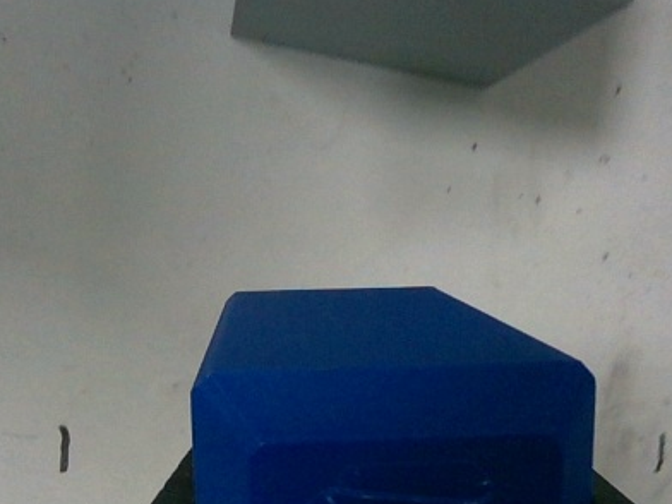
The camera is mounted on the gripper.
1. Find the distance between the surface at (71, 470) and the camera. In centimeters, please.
21.1 centimeters
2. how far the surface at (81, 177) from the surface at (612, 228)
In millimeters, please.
185 millimeters
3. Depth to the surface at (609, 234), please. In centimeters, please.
25.3 centimeters
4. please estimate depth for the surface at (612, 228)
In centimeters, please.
25.3 centimeters
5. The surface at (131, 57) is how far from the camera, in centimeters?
21.6 centimeters
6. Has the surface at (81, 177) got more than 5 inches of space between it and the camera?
yep
